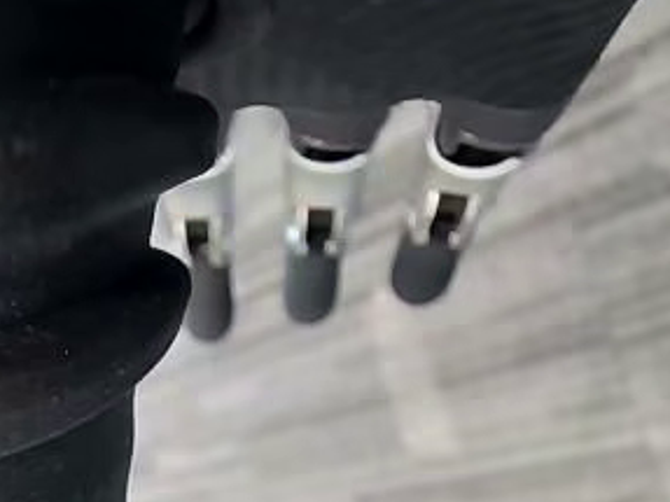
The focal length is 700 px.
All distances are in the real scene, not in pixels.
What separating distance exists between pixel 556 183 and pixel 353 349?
0.249 meters

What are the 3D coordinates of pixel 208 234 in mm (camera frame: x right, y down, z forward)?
(-29, -4, 162)

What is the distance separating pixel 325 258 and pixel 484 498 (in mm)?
564

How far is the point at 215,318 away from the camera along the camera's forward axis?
178 millimetres

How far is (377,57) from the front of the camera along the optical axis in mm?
102

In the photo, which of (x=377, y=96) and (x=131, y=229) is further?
(x=377, y=96)

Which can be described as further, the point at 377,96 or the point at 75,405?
the point at 377,96

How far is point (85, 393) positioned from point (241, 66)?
0.053m

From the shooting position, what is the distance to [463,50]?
0.104 meters

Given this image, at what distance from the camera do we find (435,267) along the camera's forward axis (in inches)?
8.87

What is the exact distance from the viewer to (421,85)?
109 mm

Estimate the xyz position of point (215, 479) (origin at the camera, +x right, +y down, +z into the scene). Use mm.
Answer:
(-156, 301, 885)

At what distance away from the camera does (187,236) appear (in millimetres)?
167

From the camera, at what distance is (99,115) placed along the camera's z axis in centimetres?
5.7

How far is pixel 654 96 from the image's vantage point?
57.1 cm

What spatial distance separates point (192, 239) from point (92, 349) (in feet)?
0.346

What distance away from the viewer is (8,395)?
0.055 meters

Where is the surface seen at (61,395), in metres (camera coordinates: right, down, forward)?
(-0.024, 0.012, 0.058)

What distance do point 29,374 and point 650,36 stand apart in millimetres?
589
